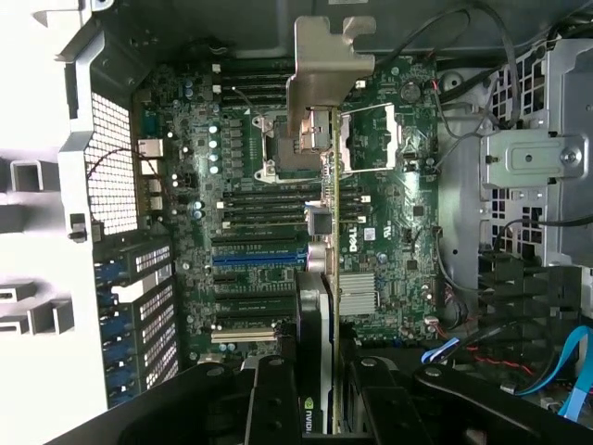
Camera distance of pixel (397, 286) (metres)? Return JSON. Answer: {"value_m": 0.399}
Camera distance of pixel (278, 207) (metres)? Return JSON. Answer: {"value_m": 0.387}
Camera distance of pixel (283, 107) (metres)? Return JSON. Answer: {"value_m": 0.380}
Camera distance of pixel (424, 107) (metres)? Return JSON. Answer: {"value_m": 0.384}
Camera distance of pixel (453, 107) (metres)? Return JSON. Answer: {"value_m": 0.396}
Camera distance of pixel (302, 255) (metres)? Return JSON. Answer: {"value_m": 0.381}
